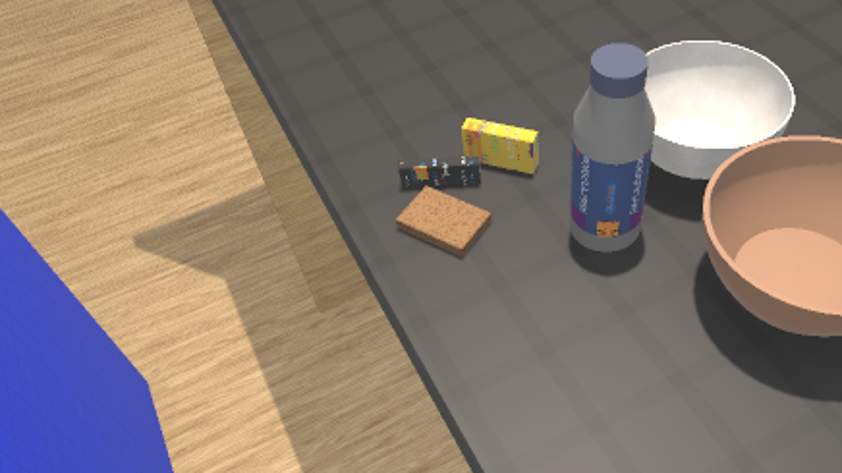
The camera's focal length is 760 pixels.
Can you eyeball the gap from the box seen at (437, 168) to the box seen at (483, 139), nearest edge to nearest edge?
0.4 in.
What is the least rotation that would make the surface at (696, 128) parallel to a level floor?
1°.
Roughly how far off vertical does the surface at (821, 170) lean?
20°.
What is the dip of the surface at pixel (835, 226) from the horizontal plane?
53°.
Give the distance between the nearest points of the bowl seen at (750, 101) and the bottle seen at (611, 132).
0.6 in.
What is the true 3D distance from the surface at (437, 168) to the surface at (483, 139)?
1.5 in.
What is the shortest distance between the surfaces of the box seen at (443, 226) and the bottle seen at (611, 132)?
2.1 in.
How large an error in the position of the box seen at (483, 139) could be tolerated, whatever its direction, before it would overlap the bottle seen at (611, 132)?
1.7 in.
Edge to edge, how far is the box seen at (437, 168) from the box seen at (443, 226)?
0.3 in.
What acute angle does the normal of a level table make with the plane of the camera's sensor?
48°.
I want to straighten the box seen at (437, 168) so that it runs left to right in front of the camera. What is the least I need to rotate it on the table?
2°.
